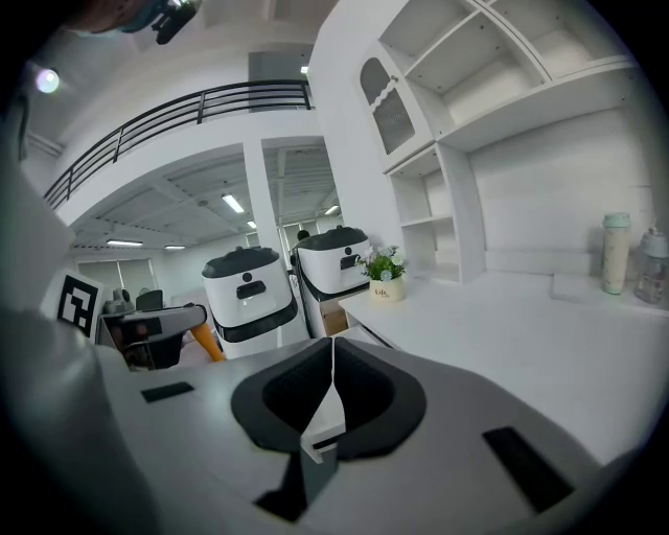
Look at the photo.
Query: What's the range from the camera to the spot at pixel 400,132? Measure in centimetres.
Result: 48.7 centimeters
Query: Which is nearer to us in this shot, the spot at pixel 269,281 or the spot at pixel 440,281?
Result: The spot at pixel 440,281
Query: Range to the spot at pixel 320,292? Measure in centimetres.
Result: 102.3 centimeters
